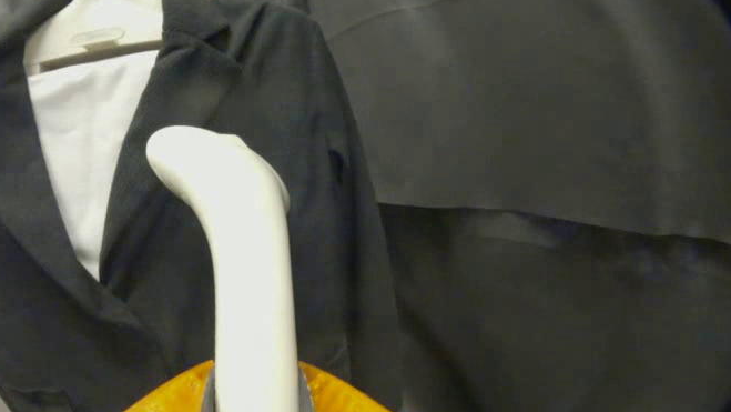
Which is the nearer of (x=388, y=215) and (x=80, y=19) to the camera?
(x=80, y=19)

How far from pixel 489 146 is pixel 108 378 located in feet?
1.758

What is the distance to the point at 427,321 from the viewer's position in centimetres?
67.3

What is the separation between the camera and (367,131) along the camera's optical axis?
64.2 cm

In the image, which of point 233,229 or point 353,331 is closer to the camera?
point 233,229

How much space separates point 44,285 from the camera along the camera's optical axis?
173mm

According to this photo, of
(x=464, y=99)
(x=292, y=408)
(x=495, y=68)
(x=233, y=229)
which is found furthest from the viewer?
(x=464, y=99)

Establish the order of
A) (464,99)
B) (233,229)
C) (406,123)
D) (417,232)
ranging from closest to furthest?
(233,229) → (464,99) → (406,123) → (417,232)

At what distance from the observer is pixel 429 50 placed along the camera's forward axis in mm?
509

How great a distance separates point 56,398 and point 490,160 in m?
0.593

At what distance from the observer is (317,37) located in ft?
1.008

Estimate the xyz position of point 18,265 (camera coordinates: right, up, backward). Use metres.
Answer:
(-0.244, -0.048, -0.161)

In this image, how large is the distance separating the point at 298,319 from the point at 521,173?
1.174 feet

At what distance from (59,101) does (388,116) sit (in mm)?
499

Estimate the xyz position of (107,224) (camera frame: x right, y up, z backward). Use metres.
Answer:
(-0.175, -0.013, -0.198)

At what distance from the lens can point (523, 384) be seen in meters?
0.498

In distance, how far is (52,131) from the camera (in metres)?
0.184

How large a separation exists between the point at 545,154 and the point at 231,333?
440 millimetres

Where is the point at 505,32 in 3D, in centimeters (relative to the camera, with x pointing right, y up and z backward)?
(21.3, 26.7, -40.8)

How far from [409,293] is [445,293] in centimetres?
10.0

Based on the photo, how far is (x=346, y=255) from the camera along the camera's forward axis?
317 mm

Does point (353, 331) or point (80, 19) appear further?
point (353, 331)

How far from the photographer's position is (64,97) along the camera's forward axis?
186 mm
